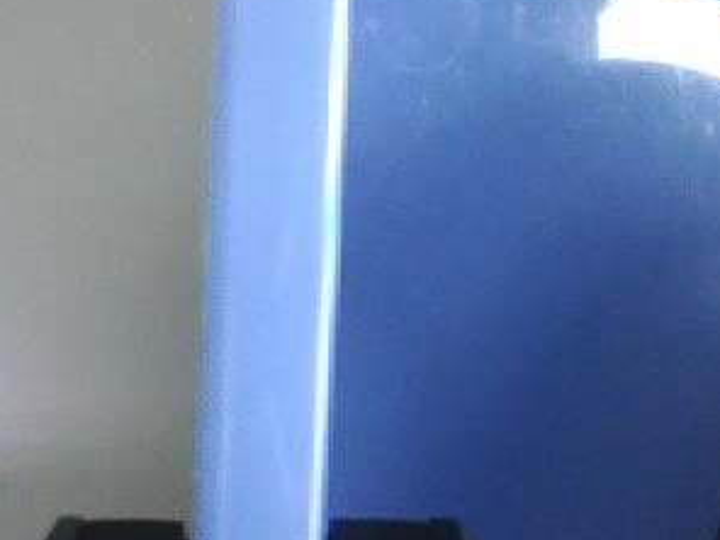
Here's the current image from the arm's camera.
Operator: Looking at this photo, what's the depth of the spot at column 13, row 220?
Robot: The camera is 1119 mm from the spot at column 13, row 220.
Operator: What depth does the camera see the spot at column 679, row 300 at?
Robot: Roughly 225 mm.
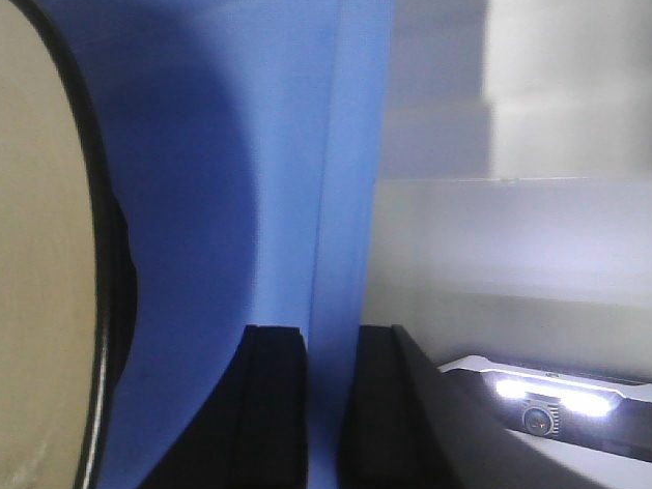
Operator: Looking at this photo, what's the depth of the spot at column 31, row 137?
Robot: The camera is 179 mm from the spot at column 31, row 137.
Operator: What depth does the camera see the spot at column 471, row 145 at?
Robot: Roughly 213 mm.
